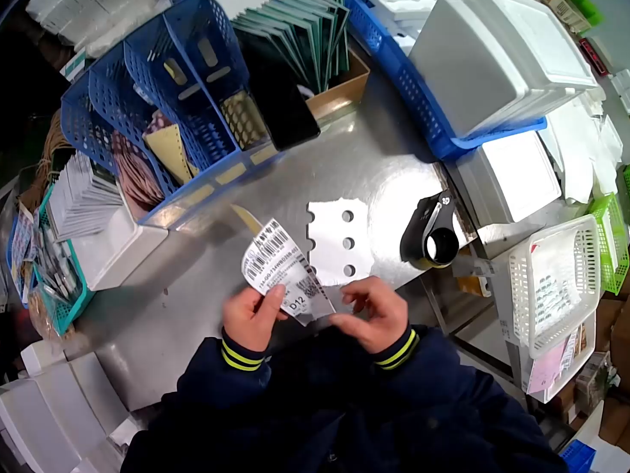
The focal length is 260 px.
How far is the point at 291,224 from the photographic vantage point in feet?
1.794

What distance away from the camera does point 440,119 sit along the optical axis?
465 millimetres

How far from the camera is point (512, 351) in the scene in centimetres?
55.0

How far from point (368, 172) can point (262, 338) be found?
41.2 cm

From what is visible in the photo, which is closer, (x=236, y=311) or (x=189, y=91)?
(x=236, y=311)

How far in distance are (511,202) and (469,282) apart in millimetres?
868

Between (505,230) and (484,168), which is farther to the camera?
(505,230)

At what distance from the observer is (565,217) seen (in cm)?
55.6

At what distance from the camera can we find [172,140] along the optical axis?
1.351 feet

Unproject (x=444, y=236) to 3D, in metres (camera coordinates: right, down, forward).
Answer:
(0.269, -0.003, 0.504)

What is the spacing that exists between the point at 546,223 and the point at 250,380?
82.8 cm

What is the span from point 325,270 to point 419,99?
443 mm

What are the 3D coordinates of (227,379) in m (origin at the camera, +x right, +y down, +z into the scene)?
(-0.100, 0.157, 0.251)

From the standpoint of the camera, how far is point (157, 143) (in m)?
0.414

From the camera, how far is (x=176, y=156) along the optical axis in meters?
0.427

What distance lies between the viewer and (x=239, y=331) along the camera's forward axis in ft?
0.939

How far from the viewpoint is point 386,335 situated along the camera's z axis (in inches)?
10.92

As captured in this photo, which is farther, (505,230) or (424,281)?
(424,281)

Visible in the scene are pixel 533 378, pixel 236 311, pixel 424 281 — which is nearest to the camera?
pixel 236 311

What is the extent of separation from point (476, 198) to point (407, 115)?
26.5cm

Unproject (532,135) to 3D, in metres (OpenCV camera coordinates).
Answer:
(0.527, -0.259, 0.443)

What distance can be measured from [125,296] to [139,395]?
287 millimetres

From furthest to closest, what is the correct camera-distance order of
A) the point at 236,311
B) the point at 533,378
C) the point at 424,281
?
the point at 424,281 > the point at 533,378 > the point at 236,311
